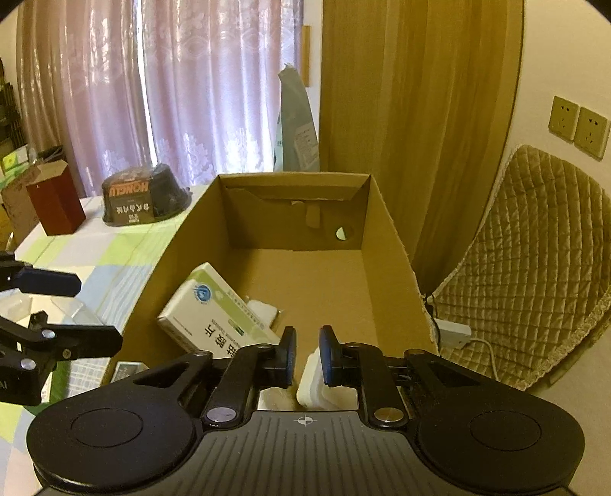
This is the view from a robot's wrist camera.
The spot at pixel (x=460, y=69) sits 457 millimeters from the camera.
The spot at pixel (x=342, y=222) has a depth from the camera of 404 millimeters.
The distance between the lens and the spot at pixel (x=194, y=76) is 1105 millimeters.
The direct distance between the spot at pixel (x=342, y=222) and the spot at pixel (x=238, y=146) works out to 1171 millimeters.
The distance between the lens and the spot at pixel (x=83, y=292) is 360 millimeters.
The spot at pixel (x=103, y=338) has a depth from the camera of 119 millimeters.
